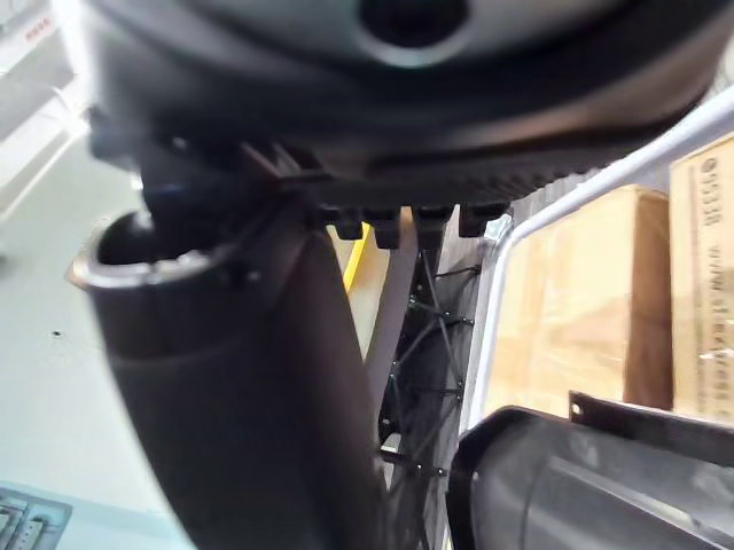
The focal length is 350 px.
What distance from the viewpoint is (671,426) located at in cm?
11.1

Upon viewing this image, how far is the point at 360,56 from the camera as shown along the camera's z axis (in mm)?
45

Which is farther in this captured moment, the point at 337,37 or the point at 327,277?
the point at 327,277

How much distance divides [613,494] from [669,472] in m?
0.022

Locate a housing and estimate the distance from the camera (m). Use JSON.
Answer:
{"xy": [596, 480], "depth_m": 0.132}

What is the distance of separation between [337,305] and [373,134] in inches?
1.26

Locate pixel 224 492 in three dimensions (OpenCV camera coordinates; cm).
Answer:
(-2.4, 3.4, 5.6)

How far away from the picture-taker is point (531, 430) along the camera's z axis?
16.7 cm

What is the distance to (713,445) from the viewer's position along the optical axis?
0.346ft

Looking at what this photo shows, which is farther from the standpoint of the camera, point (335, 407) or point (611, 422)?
point (611, 422)

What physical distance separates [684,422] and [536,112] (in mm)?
117

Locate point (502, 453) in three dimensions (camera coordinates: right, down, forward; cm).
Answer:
(6.6, 8.9, 18.1)

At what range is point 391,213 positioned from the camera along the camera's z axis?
4.28 inches

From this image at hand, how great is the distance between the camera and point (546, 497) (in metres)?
0.151

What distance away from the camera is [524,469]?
0.167 meters

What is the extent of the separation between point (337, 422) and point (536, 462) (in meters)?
0.140

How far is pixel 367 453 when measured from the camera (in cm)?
7.5
